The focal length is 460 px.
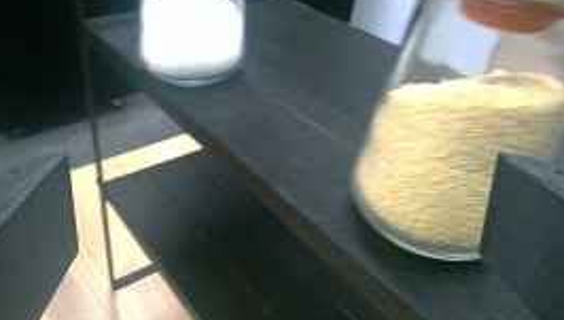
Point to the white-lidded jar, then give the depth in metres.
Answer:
(191, 3), 0.233 metres

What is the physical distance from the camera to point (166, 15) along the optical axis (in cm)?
23.6

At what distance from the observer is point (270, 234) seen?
16.08 inches

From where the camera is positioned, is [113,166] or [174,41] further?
[113,166]

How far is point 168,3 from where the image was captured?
0.23 m

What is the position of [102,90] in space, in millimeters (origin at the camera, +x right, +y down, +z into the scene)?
(-689, -269, 1706)

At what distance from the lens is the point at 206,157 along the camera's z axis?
1.594ft

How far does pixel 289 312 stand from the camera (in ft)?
1.14

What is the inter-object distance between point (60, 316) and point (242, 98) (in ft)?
1.24

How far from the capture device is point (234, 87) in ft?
0.90

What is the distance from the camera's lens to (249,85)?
0.914ft

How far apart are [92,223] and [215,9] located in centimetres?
45.9

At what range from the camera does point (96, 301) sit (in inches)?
20.20

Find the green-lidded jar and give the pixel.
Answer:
[476, 140]

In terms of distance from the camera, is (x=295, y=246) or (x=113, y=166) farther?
(x=113, y=166)

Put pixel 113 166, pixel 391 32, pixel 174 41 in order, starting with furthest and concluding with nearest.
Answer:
1. pixel 391 32
2. pixel 113 166
3. pixel 174 41

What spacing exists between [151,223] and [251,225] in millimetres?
88

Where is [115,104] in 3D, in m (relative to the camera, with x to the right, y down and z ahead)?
(-0.688, -0.227, 1.839)

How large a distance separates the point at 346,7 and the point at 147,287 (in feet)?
4.08
